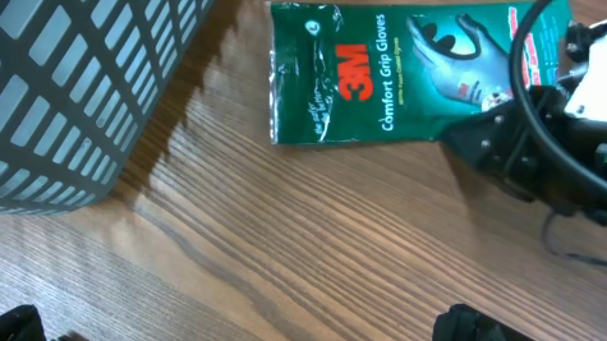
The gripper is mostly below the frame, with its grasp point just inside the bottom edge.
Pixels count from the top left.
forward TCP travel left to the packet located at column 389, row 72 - 31.1 cm
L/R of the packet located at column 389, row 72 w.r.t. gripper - Right
